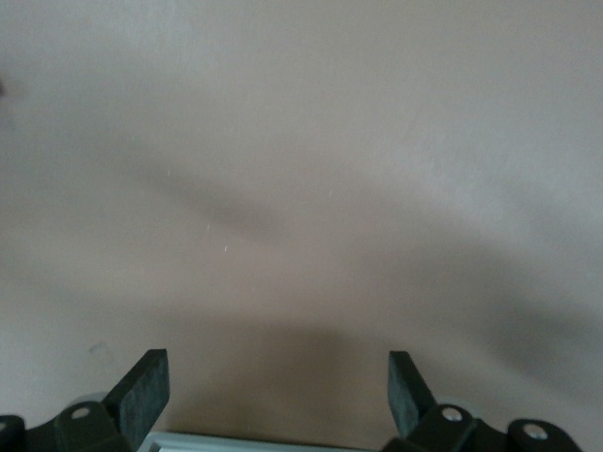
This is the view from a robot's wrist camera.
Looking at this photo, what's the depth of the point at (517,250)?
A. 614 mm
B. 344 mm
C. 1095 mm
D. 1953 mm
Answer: B
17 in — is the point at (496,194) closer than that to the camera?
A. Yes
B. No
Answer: A
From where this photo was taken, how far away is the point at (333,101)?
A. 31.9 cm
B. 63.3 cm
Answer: A
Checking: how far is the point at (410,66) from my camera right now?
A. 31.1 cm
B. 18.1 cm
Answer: A
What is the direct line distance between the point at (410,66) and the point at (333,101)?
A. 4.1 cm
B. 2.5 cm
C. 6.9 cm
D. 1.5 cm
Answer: C
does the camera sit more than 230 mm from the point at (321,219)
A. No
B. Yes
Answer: B
